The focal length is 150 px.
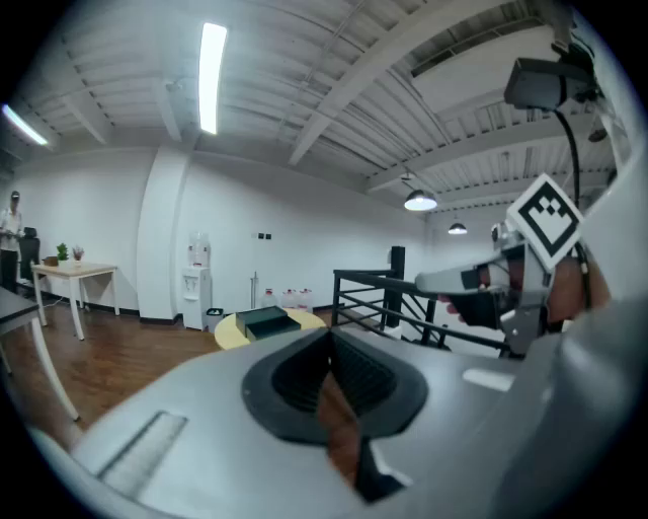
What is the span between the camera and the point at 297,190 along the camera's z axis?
2.430 meters

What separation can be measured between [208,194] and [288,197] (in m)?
1.210

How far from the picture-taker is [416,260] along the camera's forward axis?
4.632 m

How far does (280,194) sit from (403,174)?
212.8cm

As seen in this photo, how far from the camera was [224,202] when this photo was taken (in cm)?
187.6

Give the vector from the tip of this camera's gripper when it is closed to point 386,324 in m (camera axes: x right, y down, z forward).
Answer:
(0.848, 0.889, 1.860)

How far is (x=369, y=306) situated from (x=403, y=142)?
2360mm

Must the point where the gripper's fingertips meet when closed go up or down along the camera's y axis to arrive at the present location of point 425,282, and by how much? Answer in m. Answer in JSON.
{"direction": "up", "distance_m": 0.027}

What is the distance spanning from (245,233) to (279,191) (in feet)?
2.850

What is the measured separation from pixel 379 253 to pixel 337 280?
97.96 inches

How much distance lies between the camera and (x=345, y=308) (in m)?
1.489

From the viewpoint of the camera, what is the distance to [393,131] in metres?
1.630

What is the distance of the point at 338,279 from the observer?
4.559 ft

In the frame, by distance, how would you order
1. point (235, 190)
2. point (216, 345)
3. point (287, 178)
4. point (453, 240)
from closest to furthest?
point (216, 345)
point (235, 190)
point (287, 178)
point (453, 240)

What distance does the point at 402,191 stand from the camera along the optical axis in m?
3.548

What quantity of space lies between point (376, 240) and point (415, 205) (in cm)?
147.3

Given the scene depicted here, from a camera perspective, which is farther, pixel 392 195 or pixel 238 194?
pixel 392 195

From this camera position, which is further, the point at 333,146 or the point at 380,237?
the point at 380,237

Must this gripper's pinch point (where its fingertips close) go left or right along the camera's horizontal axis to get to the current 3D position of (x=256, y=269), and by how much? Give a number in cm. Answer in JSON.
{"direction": "left", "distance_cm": 104.0}

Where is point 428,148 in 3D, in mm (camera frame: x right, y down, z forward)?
(1594, -1693, 1792)

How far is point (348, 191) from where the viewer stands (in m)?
2.991

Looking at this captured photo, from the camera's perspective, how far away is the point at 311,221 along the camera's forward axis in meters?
2.605

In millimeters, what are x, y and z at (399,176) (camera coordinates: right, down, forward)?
(1330, -1463, 2407)

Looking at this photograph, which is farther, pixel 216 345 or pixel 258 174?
pixel 258 174

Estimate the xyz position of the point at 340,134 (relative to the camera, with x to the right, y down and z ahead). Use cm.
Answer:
(21.7, -176.5, 182.4)

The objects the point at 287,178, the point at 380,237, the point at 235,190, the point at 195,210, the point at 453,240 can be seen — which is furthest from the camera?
the point at 453,240

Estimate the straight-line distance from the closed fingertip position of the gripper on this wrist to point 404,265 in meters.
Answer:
2.128
